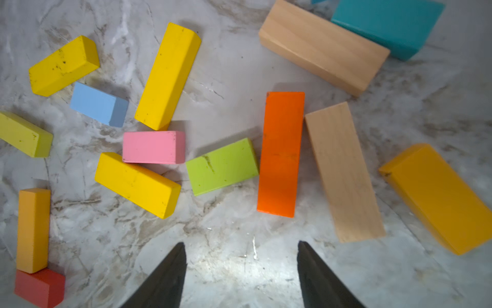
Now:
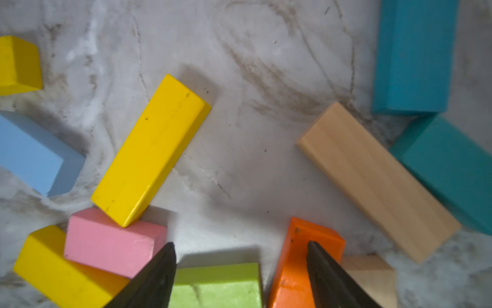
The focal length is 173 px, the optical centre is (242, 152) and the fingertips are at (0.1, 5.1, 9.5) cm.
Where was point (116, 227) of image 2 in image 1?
[152, 131]
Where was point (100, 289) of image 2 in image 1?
[146, 176]
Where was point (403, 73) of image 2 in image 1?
out of view
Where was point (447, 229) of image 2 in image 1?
[379, 57]
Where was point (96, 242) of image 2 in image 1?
[140, 144]
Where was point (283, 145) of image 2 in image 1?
[254, 49]
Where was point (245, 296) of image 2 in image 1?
[240, 150]
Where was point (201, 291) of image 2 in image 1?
[210, 158]
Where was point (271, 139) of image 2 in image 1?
[245, 48]
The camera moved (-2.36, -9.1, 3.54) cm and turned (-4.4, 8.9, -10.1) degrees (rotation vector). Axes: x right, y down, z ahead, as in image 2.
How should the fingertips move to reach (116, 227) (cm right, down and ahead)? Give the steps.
In image 1: (152, 131)
Lens distortion: small
With the camera's turn undone = (152, 131) rotated by (4.4, -8.9, 10.1) degrees = (120, 95)
Disparity in y = 95 - 227 = -132 px
Pixels from centre = 95 - 152 = -57 px
Depth = (focal length * move down - pixels from centre * move ahead) / disparity = (173 * (-9.1) - (-57) * 3.54) / (-132) = (-1574.3 - (-201.78)) / (-132) = -1372.52 / (-132) = 10.4 cm
Right of the camera ≈ -7.6 cm
Down from the camera ≈ 4.2 cm
From the fingertips = (right, down, depth) - fingertips = (-7.6, 4.2, 10.4) - (0.1, 5.1, 9.5) = (-7.7, -0.9, 0.9) cm
Between the fingers? no
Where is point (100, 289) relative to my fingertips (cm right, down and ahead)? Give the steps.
In image 1: (146, 176)
Lens distortion: small
With the camera's turn undone = (146, 176) rotated by (4.4, -8.9, 10.1) degrees = (106, 143)
Disparity in y = 143 - 289 = -146 px
Pixels from centre = 143 - 152 = -9 px
Depth = (focal length * move down - pixels from centre * move ahead) / disparity = (173 * (-9.1) - (-9) * 3.54) / (-146) = (-1574.3 - (-31.86)) / (-146) = -1542.44 / (-146) = 10.6 cm
Right of the camera ≈ -8.8 cm
Down from the camera ≈ 7.9 cm
From the fingertips = (right, down, depth) - fingertips = (-8.8, 7.9, 10.6) - (0.1, 5.1, 9.5) = (-8.9, 2.8, 1.1) cm
Between the fingers? no
